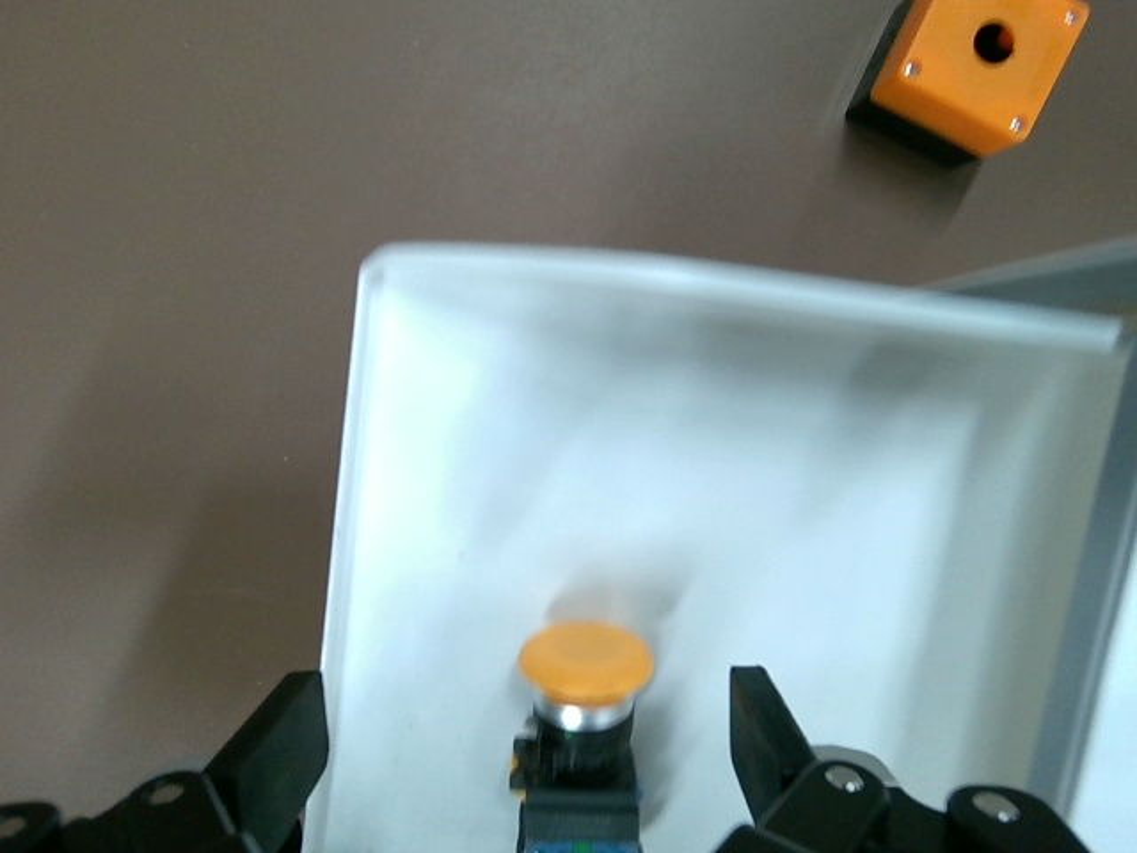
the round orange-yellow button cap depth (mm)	209
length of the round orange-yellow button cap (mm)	41
